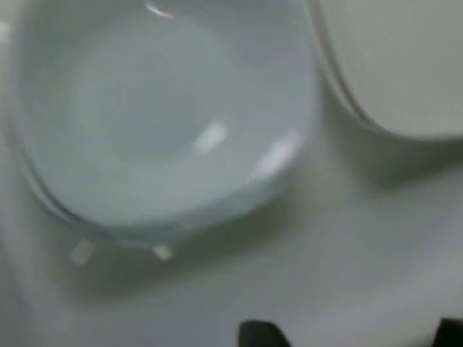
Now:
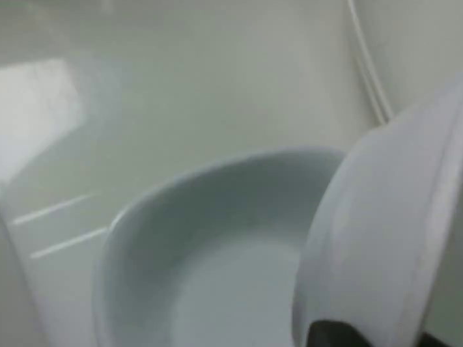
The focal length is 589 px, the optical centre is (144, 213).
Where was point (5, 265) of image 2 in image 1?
out of view
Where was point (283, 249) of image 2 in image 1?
[177, 44]
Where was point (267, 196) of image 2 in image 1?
out of view
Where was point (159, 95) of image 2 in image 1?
out of view
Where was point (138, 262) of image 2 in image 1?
[45, 43]
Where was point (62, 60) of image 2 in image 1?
out of view
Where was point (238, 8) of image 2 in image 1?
out of view
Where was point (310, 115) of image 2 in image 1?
out of view
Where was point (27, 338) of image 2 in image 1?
out of view
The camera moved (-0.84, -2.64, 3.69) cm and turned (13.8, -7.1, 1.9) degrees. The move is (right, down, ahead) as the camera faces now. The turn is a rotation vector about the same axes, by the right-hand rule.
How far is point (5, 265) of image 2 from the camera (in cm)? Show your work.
Same point in image 1: out of view, so can't triangulate
Depth ≈ 25.3 cm
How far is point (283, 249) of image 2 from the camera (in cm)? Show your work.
Same point in image 1: (177, 44)
Lens distortion: small
Without the rotation = (177, 44) rotated by (-13.8, 7.1, -1.9) degrees = (246, 187)
Shift in y = 187 - 249 = -62 px
Pixels from centre = 187 - 213 = -26 px
Depth = (focal length × move down - pixels from centre × move ahead) / shift = (589 × (-2.64) - (-26) × 3.69) / (-62) = (-1554.96 - (-95.94)) / (-62) = -1459.02 / (-62) = 23.5 cm
